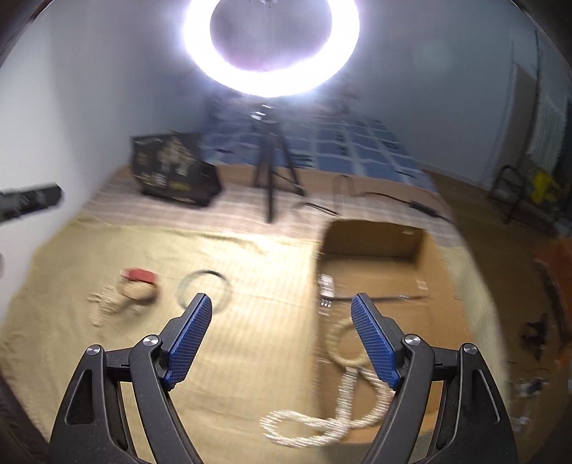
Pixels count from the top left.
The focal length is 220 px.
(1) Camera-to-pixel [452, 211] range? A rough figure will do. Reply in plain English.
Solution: Pixel [452, 211] has a depth from the camera of 1042 mm.
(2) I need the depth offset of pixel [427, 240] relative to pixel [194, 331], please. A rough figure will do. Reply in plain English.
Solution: Seen from the camera, pixel [427, 240] lies further off than pixel [194, 331] by about 184 mm.
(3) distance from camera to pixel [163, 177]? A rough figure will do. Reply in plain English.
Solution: Pixel [163, 177] sits 407 mm from the camera.
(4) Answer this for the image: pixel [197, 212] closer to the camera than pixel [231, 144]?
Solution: yep
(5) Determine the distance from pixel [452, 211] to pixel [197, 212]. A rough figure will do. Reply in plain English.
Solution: As the crow flies, pixel [452, 211] to pixel [197, 212] is 1365 mm.
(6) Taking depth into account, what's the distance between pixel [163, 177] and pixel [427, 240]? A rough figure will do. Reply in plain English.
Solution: Taking depth into account, pixel [163, 177] and pixel [427, 240] are 500 mm apart.
